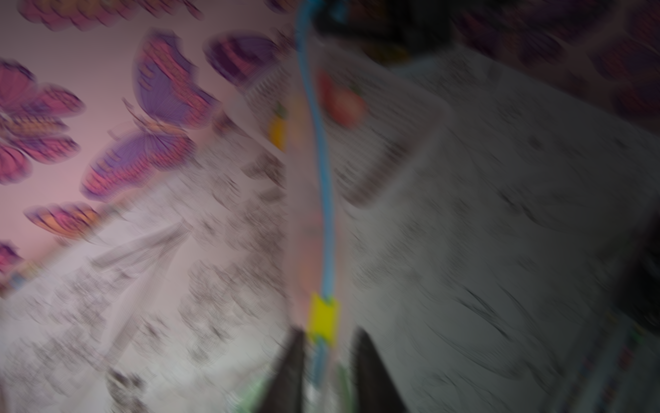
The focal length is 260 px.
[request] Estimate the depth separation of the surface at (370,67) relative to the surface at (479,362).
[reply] 13.6 centimeters
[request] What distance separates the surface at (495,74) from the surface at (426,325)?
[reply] 56.7 centimeters
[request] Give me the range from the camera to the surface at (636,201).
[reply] 43.9 centimeters
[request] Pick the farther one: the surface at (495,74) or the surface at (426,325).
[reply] The surface at (495,74)
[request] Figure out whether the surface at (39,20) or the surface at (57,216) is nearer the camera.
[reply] The surface at (39,20)
